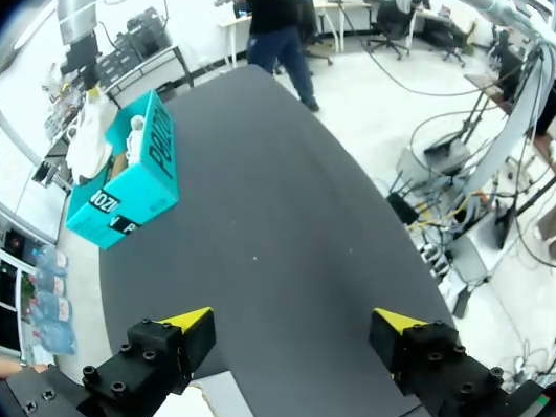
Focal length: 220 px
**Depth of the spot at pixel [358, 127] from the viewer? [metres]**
About 1.566 m.

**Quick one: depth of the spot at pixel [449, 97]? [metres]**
About 1.670 m.

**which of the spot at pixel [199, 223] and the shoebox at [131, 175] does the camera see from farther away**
The spot at pixel [199, 223].

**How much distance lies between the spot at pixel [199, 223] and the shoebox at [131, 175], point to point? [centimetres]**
About 17.9 cm.

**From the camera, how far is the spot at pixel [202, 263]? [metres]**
About 0.401 m.

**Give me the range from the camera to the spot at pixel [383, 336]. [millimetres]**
About 87 mm.

